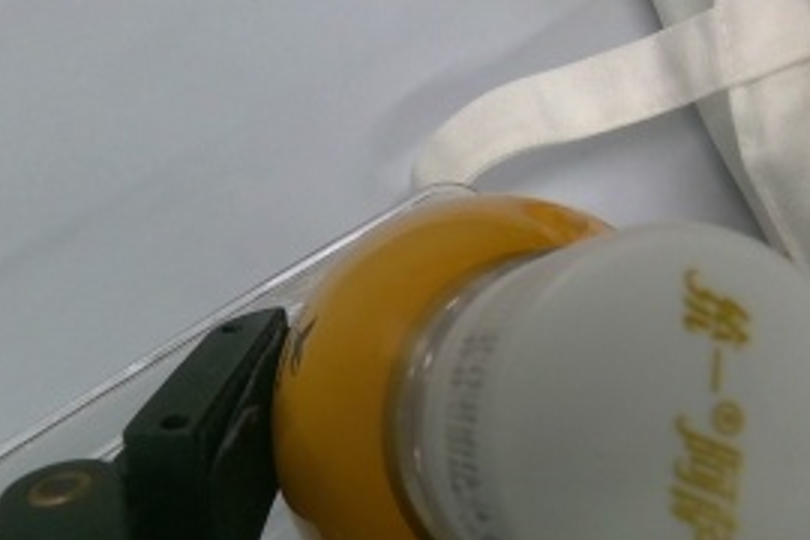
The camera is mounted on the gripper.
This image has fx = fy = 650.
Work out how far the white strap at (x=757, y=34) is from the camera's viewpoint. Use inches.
7.4in
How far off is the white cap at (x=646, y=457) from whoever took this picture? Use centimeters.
4.9cm
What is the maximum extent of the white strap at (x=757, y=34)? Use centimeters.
12.3cm
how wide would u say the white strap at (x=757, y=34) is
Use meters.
0.022m
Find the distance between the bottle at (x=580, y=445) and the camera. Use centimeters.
4.9cm
